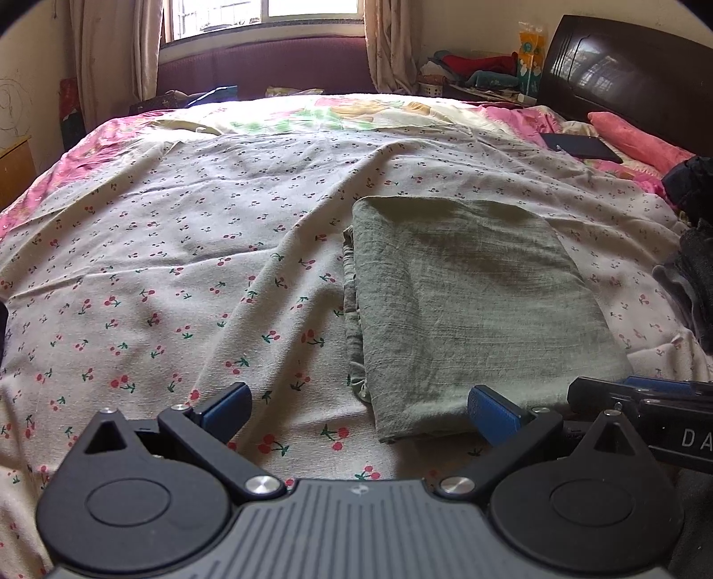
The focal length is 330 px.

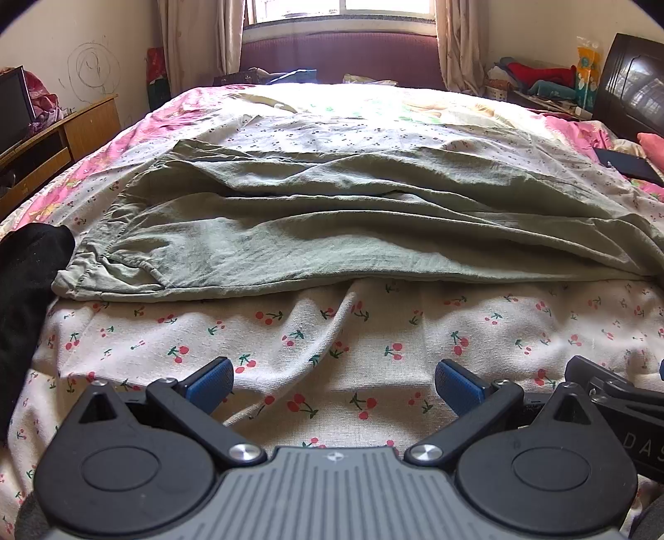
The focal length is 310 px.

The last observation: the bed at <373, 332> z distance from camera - 20.5 cm
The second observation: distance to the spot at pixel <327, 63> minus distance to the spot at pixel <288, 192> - 136.3 cm
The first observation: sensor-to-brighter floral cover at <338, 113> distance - 70.7 cm
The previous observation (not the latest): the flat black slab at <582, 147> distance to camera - 67.5 cm
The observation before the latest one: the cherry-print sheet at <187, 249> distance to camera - 29.4 cm
